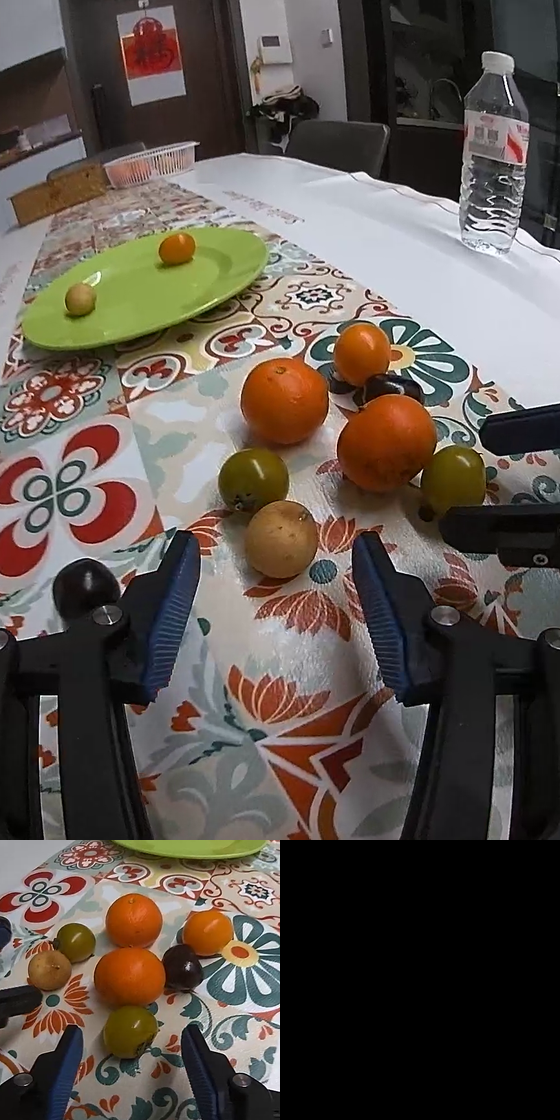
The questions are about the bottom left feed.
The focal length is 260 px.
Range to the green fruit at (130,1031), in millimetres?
120

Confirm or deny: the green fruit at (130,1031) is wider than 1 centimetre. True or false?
true

